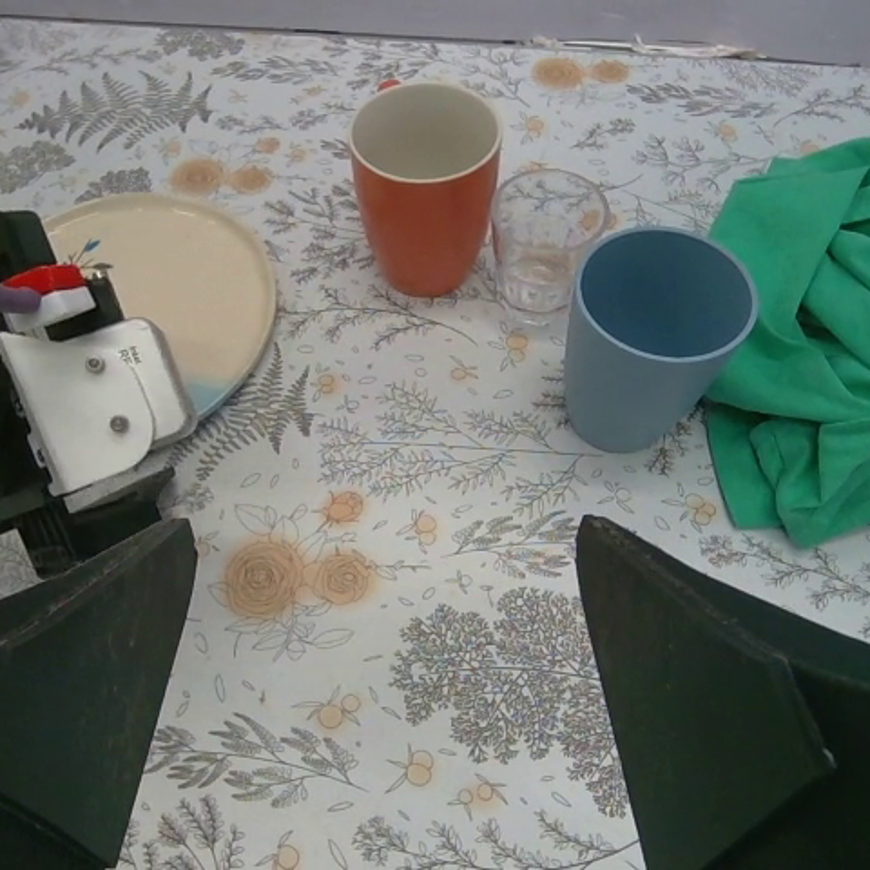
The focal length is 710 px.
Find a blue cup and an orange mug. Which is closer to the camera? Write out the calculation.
Blue cup: pixel (666, 303), depth: about 35.5 cm
Orange mug: pixel (428, 136), depth: about 40.8 cm
Compare the depths: 35.5 < 40.8
Answer: blue cup
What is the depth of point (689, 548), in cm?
36.1
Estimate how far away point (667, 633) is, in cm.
9.9
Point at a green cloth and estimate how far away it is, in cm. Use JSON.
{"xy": [838, 417], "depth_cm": 32.2}
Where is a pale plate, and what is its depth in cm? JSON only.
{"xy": [191, 270], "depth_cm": 47.3}
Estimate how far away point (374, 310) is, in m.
0.448
